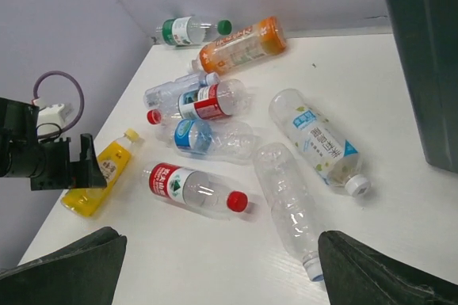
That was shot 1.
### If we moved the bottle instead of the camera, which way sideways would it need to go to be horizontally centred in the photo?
left

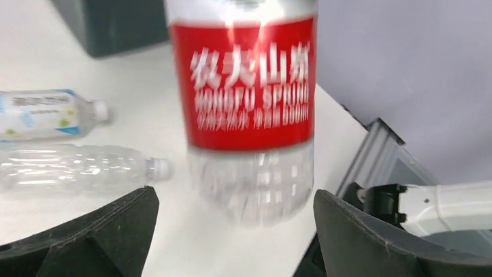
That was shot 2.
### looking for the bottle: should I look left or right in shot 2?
left

